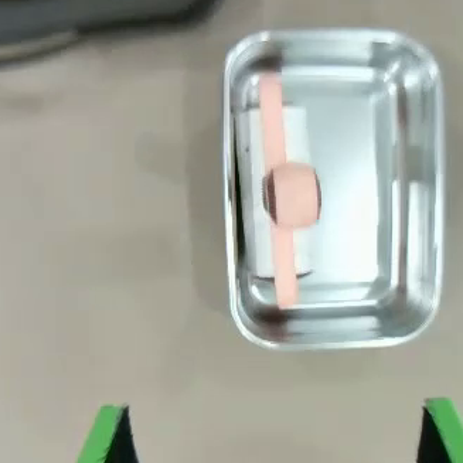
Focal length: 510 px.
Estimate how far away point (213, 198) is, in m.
0.343
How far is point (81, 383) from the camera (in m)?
0.359
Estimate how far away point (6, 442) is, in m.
0.364
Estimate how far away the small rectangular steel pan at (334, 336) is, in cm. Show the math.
Physical size ≈ 18.8 cm
Edge pixels: (334, 29), (334, 347)
Size in pixels = 347 - 29 = 318 px
Depth = focal length · physical size / size in pixels = 510 · 18.8 / 318 = 30.2 cm
